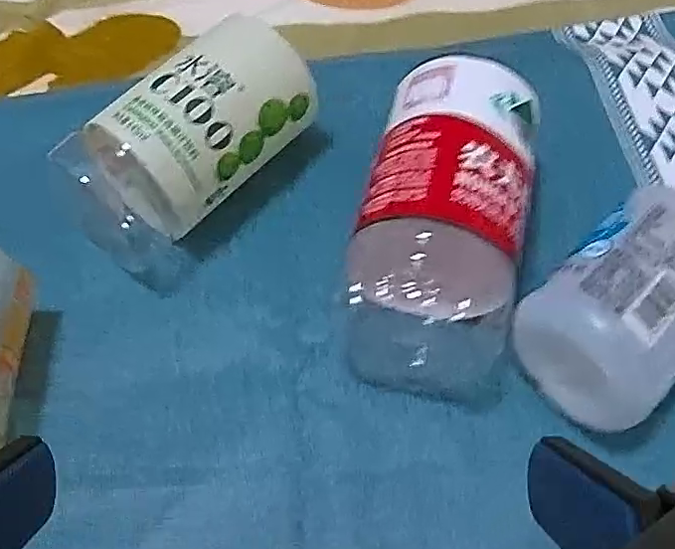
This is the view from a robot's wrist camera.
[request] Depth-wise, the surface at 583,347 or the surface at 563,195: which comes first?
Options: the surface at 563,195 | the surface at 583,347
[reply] the surface at 583,347
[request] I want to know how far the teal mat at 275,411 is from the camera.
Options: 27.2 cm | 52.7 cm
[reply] 27.2 cm
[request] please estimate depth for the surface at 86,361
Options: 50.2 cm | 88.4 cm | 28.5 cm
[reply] 28.5 cm
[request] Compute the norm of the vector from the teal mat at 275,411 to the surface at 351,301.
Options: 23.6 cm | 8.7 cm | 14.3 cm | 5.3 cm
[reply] 5.3 cm
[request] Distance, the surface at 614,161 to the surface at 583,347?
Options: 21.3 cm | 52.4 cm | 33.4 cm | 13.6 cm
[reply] 13.6 cm
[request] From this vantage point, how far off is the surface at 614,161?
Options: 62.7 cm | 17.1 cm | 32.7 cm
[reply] 32.7 cm
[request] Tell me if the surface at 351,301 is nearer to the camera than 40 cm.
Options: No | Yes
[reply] Yes
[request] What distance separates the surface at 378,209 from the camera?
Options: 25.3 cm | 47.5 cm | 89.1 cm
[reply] 25.3 cm
